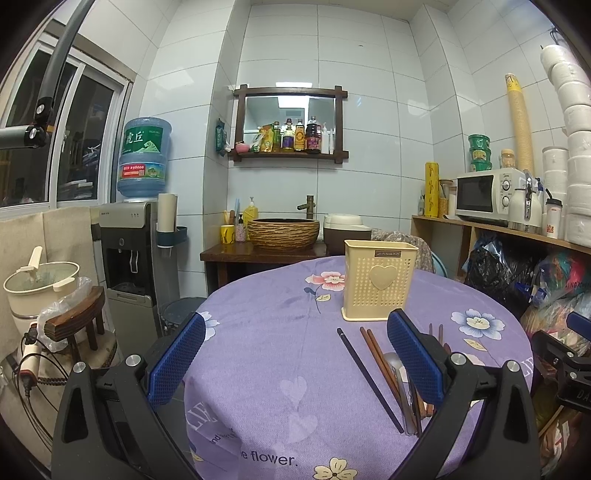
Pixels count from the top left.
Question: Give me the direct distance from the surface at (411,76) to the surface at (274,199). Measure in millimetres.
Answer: 1512 millimetres.

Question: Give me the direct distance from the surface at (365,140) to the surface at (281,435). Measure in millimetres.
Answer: 1583 millimetres.

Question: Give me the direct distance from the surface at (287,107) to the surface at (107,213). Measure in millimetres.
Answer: 1259 millimetres.

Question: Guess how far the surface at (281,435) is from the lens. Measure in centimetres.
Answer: 17.4 centimetres.

